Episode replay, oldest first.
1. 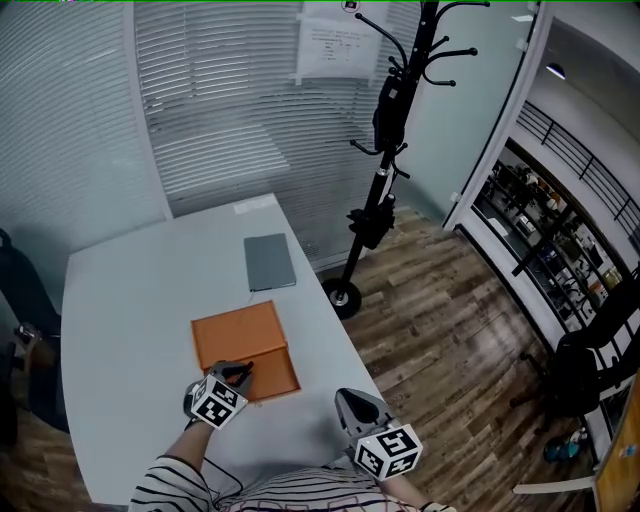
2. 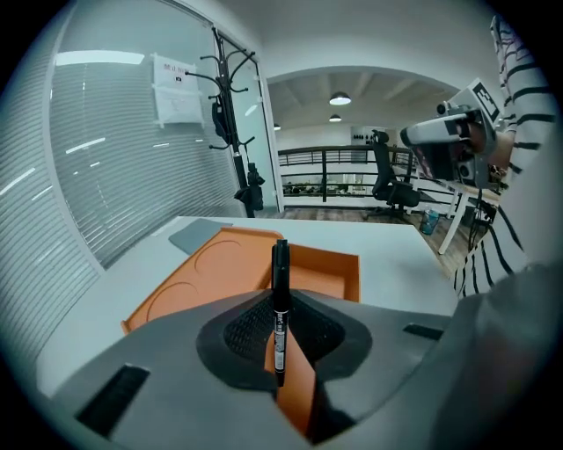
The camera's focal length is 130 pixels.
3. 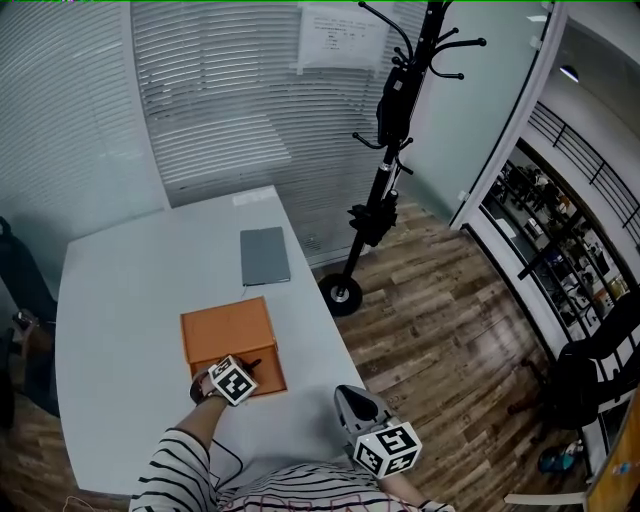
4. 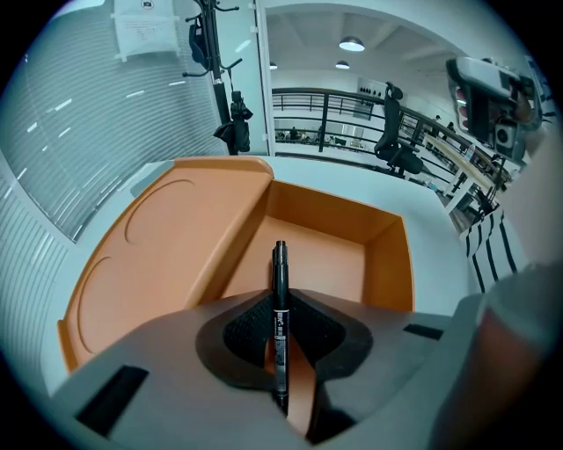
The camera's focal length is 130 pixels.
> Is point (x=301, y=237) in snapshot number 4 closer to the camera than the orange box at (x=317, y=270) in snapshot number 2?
Yes
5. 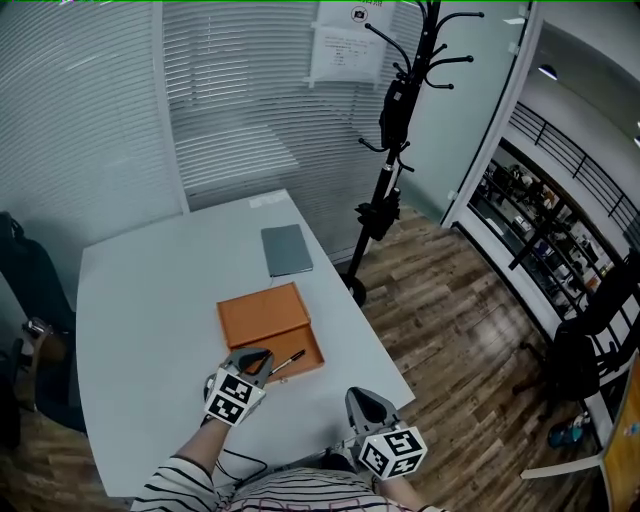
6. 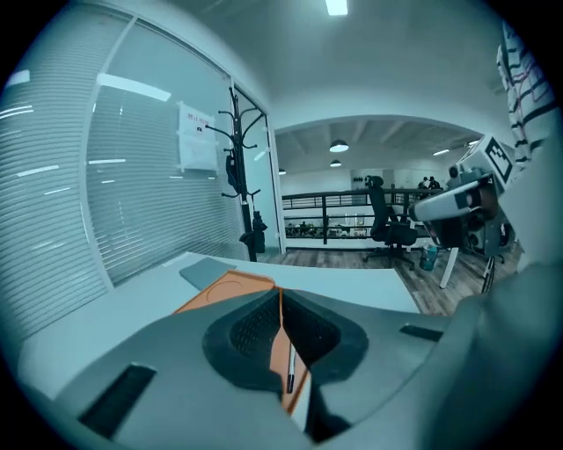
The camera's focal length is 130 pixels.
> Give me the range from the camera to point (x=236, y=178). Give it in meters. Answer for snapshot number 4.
0.113 m
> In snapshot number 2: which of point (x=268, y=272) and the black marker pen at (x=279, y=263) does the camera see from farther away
Point (x=268, y=272)
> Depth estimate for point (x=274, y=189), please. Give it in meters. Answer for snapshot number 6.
2.044 m
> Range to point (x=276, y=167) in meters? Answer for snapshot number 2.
1.903 m
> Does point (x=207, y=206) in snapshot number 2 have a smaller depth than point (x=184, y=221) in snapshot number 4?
No
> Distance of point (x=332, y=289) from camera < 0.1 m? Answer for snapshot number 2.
No
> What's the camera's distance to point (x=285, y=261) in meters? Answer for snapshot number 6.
1.979 m
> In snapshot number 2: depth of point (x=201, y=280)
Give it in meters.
0.163 m
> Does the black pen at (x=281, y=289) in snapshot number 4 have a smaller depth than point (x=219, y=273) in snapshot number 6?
Yes
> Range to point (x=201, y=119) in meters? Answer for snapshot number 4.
0.631 m
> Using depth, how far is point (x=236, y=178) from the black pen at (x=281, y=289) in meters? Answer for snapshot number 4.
0.103 m
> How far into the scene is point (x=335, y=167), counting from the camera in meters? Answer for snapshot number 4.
0.252 m
